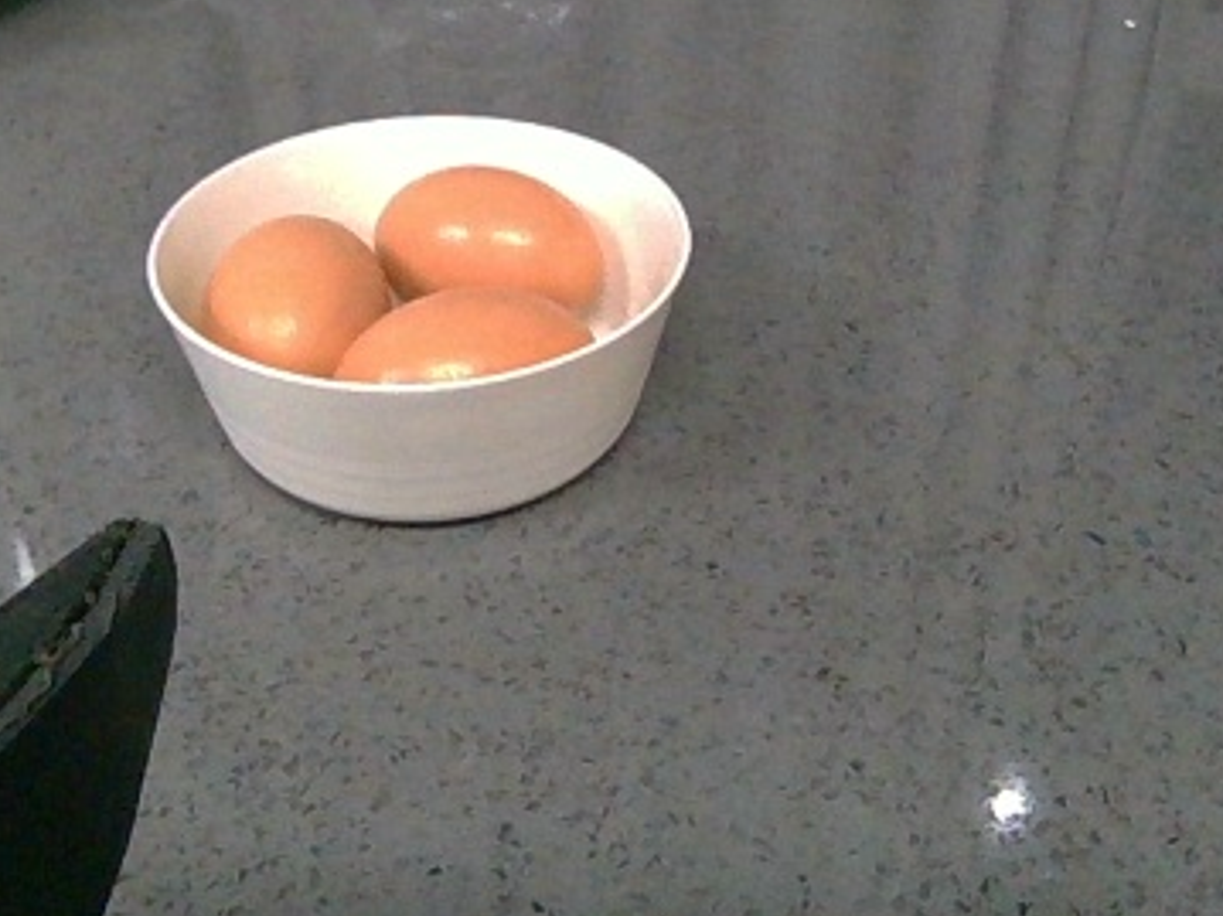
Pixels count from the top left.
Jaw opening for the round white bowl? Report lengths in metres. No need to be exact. Around 0.11 m.
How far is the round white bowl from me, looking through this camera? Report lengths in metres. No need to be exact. Around 0.26 m.
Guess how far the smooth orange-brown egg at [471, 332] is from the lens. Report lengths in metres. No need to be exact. Around 0.27 m.
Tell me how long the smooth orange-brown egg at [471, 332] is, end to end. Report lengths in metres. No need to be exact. Around 0.05 m.
